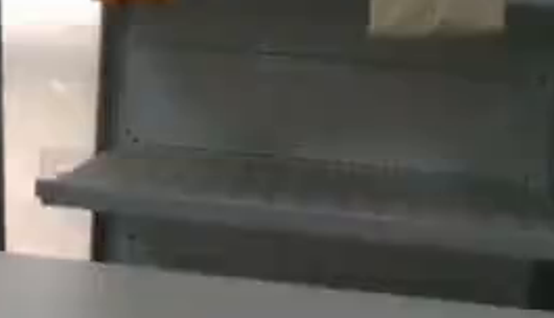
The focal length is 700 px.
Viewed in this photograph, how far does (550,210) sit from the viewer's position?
1.192 meters

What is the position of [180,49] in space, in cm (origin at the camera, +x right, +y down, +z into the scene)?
(-19.0, -21.2, 141.7)

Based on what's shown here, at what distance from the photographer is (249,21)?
1395mm

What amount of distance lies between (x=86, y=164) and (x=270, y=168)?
334mm

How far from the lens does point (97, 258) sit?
148.7cm

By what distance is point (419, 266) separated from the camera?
1402 mm

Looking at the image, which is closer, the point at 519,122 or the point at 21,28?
the point at 519,122

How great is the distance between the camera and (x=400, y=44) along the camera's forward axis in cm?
137.4

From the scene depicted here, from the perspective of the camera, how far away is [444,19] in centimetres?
100.7

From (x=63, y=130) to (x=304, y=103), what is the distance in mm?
628

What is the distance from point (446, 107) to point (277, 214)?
50.5cm

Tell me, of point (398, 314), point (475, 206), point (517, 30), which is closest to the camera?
point (398, 314)

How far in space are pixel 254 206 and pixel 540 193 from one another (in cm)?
59.7

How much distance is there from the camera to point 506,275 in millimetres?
1381

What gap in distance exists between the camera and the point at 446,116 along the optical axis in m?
1.386

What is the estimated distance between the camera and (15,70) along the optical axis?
1.693m

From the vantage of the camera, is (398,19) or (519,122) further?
(519,122)

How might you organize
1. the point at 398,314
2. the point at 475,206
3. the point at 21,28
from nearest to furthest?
the point at 398,314
the point at 475,206
the point at 21,28

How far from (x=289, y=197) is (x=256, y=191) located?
2.42 inches

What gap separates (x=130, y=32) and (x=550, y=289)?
0.985 m

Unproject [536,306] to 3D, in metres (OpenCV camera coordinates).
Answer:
(0.531, 0.301, 1.383)

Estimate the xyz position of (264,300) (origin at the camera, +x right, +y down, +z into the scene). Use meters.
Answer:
(-0.009, 0.100, 0.485)

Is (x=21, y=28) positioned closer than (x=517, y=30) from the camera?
No
